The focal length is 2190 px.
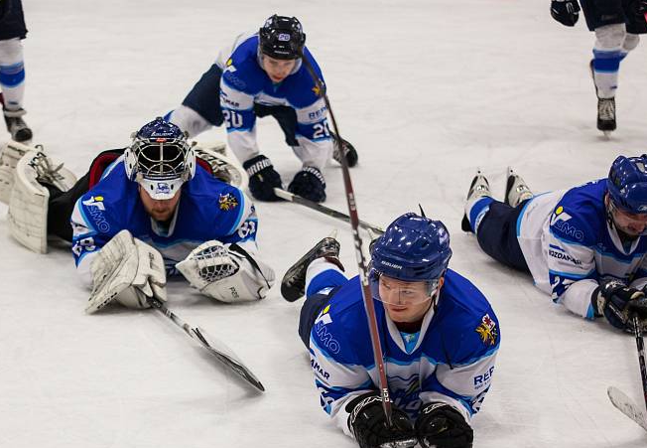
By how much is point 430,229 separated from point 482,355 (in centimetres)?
42

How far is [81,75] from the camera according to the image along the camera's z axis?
15.3 meters

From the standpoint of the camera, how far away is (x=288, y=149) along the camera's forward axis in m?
12.3

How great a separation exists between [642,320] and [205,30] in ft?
37.5

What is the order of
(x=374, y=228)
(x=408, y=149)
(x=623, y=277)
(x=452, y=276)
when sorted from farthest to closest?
(x=408, y=149)
(x=374, y=228)
(x=623, y=277)
(x=452, y=276)

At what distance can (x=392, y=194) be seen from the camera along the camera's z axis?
1068 cm

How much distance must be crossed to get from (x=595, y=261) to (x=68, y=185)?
275 centimetres

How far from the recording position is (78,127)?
12.9 m

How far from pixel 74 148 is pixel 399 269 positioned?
6.92m

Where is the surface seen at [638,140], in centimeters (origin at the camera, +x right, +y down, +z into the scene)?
(183, -49, 1276)

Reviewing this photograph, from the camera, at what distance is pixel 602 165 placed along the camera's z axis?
11796mm

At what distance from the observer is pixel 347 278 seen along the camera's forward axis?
8127mm

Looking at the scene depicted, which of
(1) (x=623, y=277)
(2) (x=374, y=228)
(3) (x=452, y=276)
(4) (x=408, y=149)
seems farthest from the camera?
(4) (x=408, y=149)

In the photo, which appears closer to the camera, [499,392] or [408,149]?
[499,392]

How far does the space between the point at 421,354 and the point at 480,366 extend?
0.55 ft

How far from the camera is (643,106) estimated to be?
14.3 m

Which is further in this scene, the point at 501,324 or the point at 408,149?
the point at 408,149

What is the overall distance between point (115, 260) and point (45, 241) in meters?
1.20

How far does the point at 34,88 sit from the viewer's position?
14.6 m

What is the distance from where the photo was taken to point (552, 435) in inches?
242

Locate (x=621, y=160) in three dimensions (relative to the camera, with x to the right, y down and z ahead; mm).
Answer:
(987, -210, 7259)

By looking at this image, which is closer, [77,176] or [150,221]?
[150,221]

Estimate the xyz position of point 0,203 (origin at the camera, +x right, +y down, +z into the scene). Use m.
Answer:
(-1.50, -0.10, 10.16)
